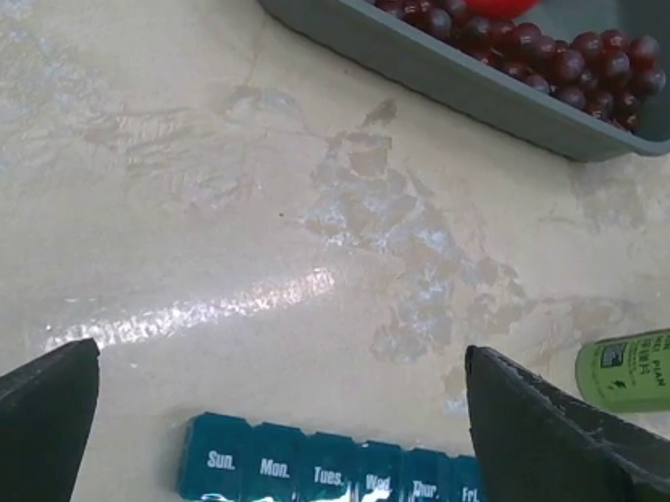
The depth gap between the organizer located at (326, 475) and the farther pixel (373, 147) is 10 centimeters.
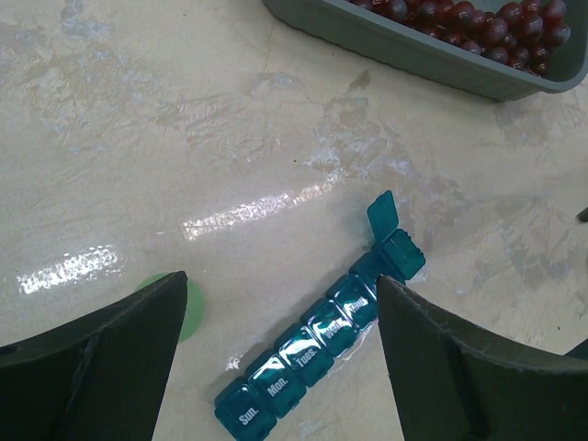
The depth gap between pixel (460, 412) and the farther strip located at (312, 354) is 19 centimeters.
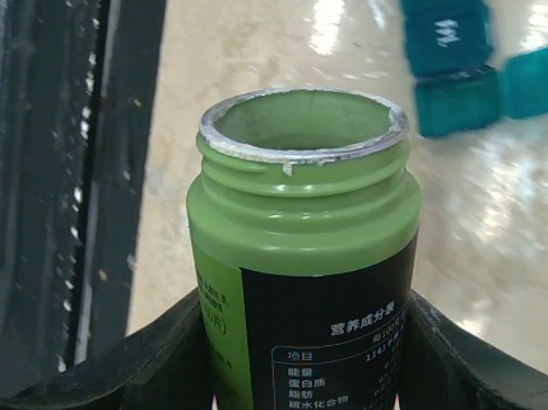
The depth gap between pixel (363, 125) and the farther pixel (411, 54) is 12 centimeters.
